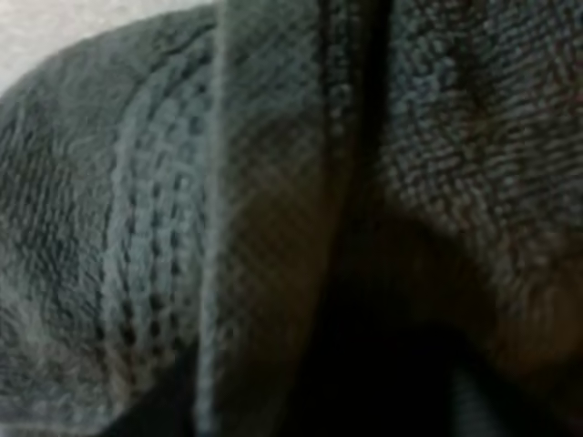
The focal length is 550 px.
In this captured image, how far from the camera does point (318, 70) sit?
0.400 feet

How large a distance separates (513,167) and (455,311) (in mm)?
36

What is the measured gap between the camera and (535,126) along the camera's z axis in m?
0.129

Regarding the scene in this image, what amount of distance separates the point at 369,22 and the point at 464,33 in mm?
22

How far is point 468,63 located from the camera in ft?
0.418

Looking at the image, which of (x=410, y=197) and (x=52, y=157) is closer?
(x=410, y=197)

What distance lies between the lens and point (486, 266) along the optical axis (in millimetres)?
125

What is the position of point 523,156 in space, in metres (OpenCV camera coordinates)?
(0.051, -0.016, 0.128)

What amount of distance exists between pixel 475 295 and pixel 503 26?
6.2cm

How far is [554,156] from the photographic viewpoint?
5.07 inches

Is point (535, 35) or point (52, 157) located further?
point (52, 157)

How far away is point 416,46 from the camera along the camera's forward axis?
127 millimetres

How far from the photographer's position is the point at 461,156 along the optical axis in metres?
0.125

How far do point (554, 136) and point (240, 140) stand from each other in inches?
2.83

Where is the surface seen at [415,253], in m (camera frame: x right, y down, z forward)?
(0.027, 0.006, 0.125)

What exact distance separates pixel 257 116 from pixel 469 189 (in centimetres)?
5.0

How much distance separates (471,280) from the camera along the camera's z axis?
126 mm

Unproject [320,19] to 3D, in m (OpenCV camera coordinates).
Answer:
(0.005, -0.046, 0.124)

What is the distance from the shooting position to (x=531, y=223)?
0.413 feet

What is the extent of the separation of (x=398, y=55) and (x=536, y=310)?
0.217 feet
